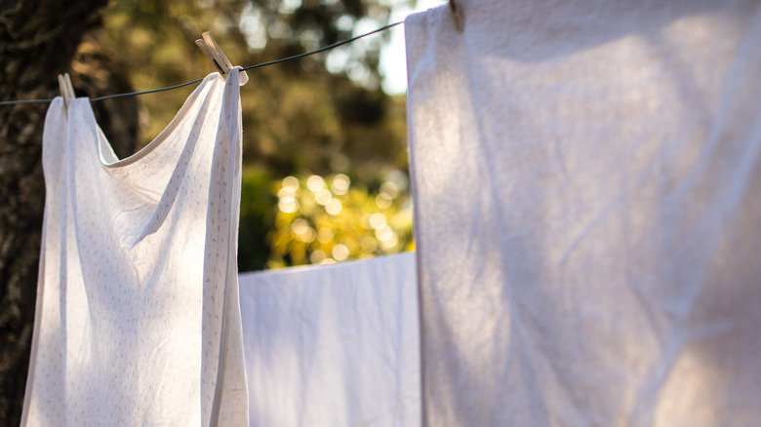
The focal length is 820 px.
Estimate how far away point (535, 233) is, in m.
0.713
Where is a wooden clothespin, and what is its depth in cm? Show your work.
Position in the image: (218, 57)
Endpoints: (201, 39), (243, 84)
Size in pixels = √((243 - 201)² + (84 - 39)²) = 62 px
True size ≈ 6.5 cm
Distance = focal length × true size / size in pixels = 820 × 6.5 / 62 = 86.0 cm
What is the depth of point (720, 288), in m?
0.645
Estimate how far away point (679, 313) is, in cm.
65.6
